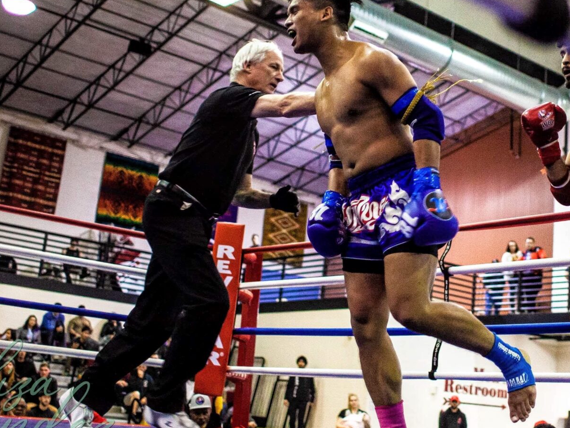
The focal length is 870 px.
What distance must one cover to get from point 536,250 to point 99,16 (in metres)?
7.57

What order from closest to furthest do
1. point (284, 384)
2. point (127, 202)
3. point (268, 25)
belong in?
point (268, 25) → point (284, 384) → point (127, 202)

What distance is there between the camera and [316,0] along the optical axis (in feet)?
8.02

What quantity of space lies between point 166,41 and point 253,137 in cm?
1146

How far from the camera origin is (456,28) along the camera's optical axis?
13.5 m

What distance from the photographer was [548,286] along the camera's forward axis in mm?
13047

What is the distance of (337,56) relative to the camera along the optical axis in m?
2.42

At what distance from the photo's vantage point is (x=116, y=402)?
3.02m

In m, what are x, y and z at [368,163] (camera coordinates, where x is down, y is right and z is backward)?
(-0.13, 0.22, -2.29)

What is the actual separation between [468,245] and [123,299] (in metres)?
6.26

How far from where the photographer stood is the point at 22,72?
15.4 meters

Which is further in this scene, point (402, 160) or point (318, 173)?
point (318, 173)

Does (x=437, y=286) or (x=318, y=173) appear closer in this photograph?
(x=437, y=286)

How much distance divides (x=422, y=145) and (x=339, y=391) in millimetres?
11900

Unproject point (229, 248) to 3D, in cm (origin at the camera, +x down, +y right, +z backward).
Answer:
(15, -25, -405)

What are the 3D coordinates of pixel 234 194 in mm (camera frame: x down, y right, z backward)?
(-69, -165, -3013)

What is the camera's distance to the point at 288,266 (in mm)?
16050

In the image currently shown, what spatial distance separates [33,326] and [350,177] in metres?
9.81

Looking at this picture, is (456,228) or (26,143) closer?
(456,228)

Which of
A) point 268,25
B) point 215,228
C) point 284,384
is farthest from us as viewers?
point 284,384

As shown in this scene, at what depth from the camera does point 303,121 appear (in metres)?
16.8

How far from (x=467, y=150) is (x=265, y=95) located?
14.3m

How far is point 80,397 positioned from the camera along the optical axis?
2757 millimetres
